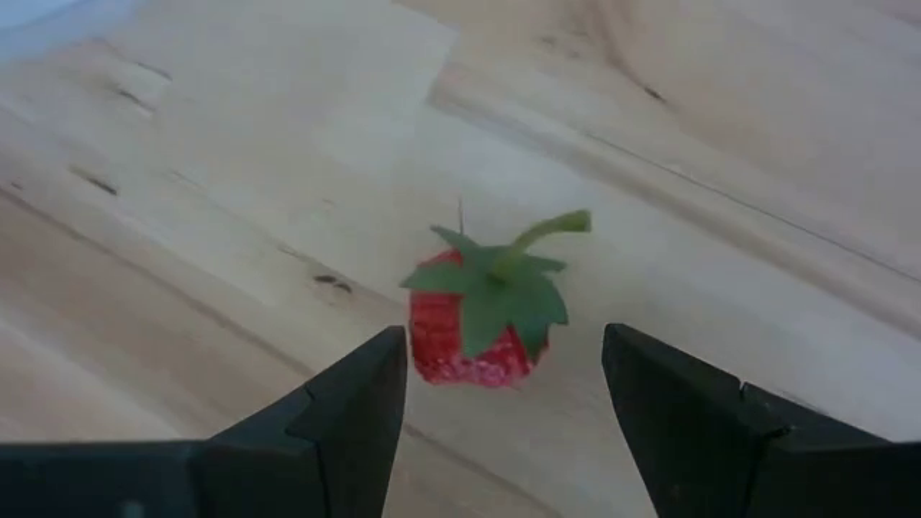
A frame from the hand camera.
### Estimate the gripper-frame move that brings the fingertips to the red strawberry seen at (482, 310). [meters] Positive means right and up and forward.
(-0.007, 0.016, -0.015)

